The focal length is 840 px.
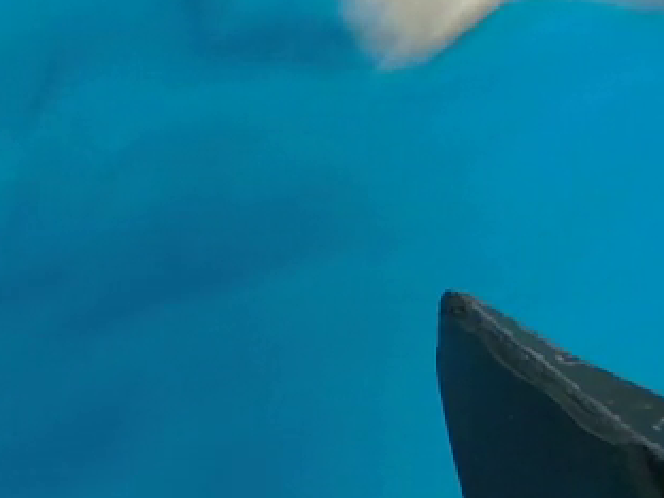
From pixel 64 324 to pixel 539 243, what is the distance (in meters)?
0.195

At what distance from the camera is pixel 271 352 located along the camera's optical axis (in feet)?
0.951

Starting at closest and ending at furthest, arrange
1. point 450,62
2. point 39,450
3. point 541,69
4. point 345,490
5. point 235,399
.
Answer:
1. point 39,450
2. point 235,399
3. point 345,490
4. point 450,62
5. point 541,69

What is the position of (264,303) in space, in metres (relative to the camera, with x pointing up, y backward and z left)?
(-0.019, -0.290, 0.024)

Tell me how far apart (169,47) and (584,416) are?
0.705 feet

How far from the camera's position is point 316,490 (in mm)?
297

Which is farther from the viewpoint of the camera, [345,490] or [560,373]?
[345,490]

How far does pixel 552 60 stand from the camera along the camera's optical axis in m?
0.357

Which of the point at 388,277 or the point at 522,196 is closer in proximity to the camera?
the point at 388,277

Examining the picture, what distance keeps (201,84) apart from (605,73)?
7.37 inches

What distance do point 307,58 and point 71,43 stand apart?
0.086 metres

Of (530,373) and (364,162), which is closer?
(530,373)

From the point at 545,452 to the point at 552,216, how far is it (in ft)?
0.864

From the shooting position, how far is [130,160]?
10.51 inches

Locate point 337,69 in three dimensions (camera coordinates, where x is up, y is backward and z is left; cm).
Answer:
(6.6, -30.7, -0.1)

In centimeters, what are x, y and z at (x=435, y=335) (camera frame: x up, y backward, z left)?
(-3.2, -32.4, -3.8)

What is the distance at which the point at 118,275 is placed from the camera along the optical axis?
0.264 m

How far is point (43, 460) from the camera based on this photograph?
0.826 feet

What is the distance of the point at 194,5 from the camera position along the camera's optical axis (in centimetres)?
27.8

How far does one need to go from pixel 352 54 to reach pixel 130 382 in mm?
144

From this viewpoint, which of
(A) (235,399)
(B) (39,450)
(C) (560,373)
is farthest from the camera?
(A) (235,399)

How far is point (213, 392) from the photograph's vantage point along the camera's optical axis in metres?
0.279

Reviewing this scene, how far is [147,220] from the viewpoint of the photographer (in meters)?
0.270
